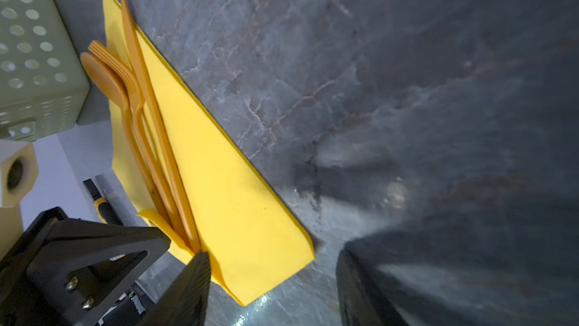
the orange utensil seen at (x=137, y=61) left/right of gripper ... Left.
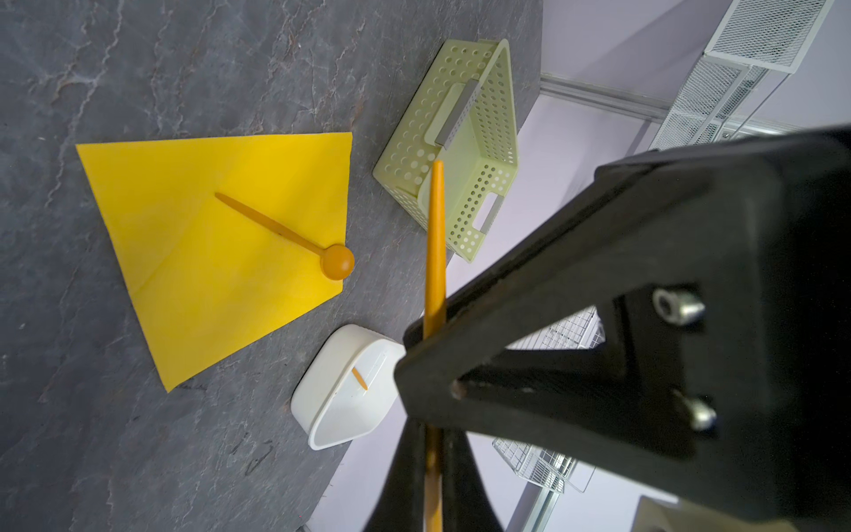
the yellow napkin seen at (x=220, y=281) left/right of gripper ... Left.
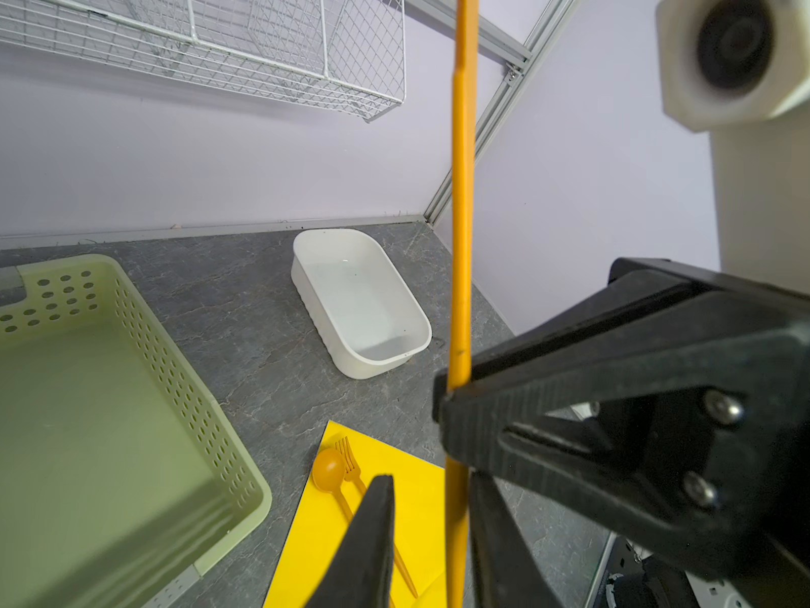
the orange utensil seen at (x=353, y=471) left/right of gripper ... Left.
